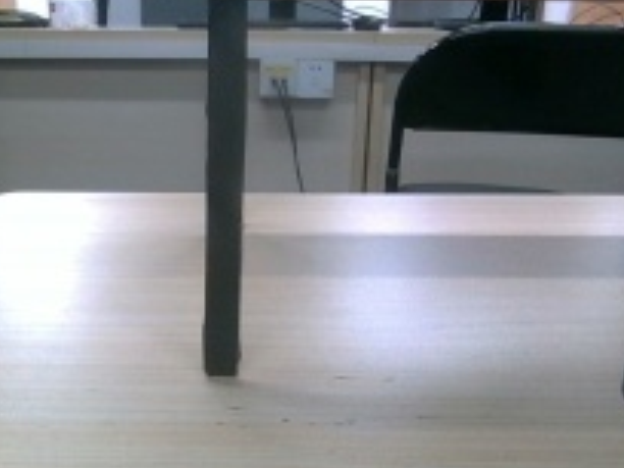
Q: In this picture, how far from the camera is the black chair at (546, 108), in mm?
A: Looks like 1021 millimetres.
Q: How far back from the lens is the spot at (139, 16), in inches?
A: I'd say 83 inches.
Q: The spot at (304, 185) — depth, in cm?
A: About 149 centimetres.
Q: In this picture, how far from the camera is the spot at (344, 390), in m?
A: About 0.29 metres from the camera.
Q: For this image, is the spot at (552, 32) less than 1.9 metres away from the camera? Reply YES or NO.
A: YES
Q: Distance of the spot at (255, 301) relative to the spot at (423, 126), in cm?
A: The distance is about 73 centimetres.
